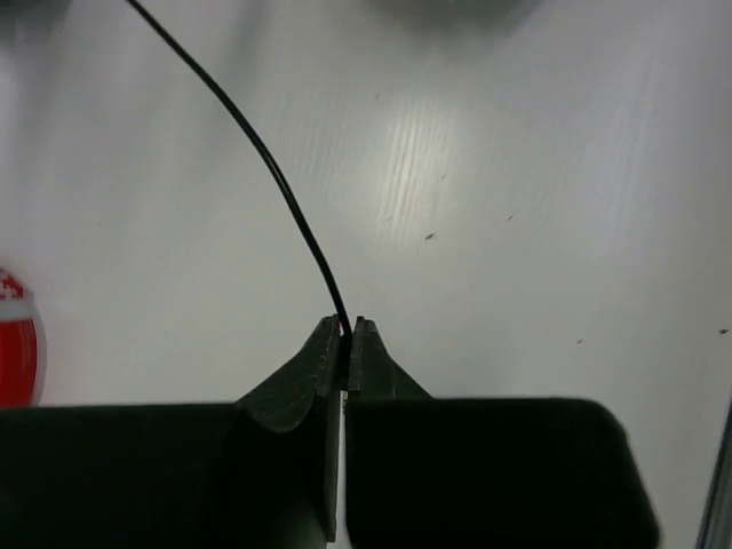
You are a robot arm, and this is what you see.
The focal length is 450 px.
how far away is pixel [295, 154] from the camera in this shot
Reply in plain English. Around 294 millimetres.
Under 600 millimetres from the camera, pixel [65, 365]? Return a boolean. True
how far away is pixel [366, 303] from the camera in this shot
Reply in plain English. It's roughly 288 millimetres from the lens.
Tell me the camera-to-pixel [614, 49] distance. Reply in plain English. Roughly 273 millimetres from the viewpoint.
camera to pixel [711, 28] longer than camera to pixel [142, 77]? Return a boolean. False
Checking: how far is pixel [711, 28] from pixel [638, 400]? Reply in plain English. About 228 millimetres apart.
